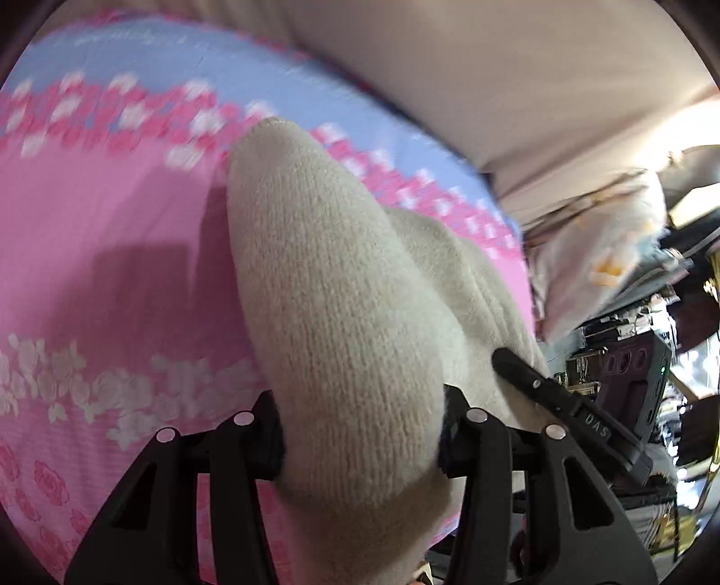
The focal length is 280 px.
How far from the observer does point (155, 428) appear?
0.142 m

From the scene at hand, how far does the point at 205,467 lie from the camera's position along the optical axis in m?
0.063

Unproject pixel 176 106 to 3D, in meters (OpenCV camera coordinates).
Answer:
(-0.198, -0.207, 0.206)

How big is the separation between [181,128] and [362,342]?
28.9 centimetres

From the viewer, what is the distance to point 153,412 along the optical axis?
0.478 ft

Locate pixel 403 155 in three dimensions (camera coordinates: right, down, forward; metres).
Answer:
(0.086, -0.242, 0.443)

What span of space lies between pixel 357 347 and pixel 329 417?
0.073ft

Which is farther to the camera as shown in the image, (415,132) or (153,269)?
(415,132)

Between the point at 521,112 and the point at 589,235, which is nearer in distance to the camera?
the point at 521,112

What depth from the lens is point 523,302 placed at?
63.3 centimetres

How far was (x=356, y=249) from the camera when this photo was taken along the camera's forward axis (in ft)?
0.323

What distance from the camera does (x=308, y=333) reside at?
0.278ft

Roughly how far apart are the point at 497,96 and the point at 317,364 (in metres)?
0.537

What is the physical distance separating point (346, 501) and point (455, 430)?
1.59 inches

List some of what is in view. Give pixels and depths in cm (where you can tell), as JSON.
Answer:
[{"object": "cream knitted garment", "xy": [342, 279], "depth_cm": 9.1}, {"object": "pink rose-patterned bedspread", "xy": [113, 270]}, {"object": "pale printed pillow", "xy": [599, 252]}]

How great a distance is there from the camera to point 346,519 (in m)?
0.064

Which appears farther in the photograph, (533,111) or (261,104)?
(533,111)

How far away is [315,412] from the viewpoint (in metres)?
0.076
